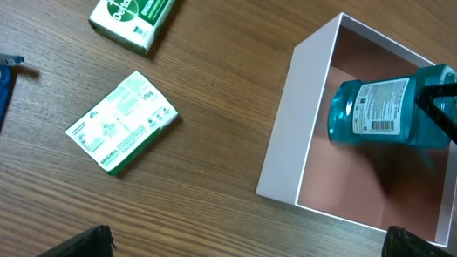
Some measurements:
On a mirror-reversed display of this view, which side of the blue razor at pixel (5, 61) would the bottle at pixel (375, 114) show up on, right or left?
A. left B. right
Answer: A.
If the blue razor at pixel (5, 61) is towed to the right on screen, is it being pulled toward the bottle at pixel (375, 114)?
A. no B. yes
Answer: B.
